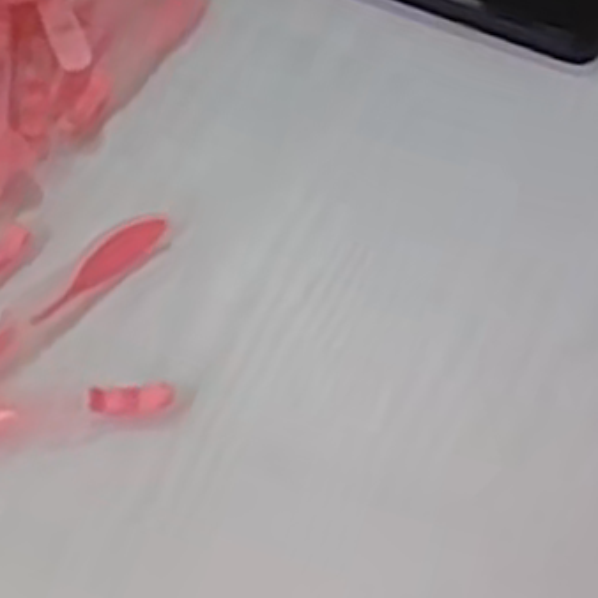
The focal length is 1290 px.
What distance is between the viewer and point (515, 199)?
1.393 feet

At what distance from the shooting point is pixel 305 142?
1.442 ft

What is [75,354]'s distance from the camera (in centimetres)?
39.3

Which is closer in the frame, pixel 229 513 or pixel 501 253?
pixel 229 513

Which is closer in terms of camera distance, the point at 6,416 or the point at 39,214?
the point at 6,416

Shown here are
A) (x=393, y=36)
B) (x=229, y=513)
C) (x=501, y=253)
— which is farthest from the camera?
(x=393, y=36)

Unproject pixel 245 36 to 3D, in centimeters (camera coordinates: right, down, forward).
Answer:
(-2.0, -9.4, 46.2)

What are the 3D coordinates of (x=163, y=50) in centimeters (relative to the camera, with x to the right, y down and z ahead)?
(-4.7, -8.7, 45.4)

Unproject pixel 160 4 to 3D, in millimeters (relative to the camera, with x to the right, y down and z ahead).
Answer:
(-49, -105, 458)

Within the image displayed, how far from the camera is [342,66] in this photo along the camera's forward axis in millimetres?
458

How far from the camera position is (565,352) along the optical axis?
15.38 inches

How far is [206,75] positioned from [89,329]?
0.107m

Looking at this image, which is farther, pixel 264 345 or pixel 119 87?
pixel 119 87

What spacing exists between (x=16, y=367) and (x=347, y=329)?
0.317 ft

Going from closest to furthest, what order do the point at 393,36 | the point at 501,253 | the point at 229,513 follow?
1. the point at 229,513
2. the point at 501,253
3. the point at 393,36

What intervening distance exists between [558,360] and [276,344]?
0.085m

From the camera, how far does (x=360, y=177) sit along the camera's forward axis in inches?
16.98

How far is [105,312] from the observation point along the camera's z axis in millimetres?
404

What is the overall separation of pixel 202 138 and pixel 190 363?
88mm

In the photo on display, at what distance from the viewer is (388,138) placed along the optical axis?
440 mm

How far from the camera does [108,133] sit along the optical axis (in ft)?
1.442

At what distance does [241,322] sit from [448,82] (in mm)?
118

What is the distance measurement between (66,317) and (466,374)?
4.75 inches
